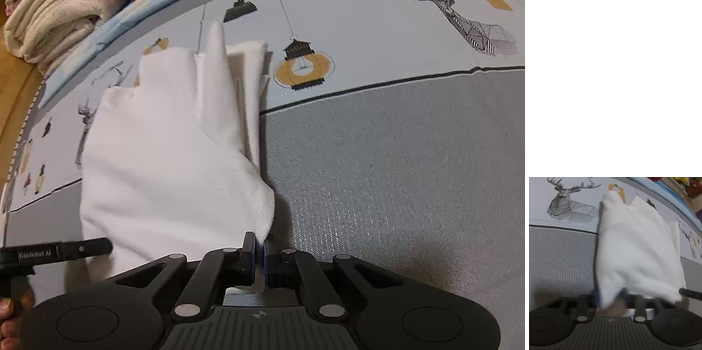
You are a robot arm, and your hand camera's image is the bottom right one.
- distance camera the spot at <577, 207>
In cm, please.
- Close to 20.1 cm.
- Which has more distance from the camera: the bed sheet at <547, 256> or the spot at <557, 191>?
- The spot at <557, 191> lies farther out.
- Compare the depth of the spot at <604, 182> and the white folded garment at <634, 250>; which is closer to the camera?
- The white folded garment at <634, 250> is closer.
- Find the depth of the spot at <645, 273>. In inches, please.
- I'd say 6.5 in.
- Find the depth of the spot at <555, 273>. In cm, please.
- It's about 14.6 cm away.
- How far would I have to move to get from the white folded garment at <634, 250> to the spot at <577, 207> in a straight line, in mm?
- roughly 173 mm
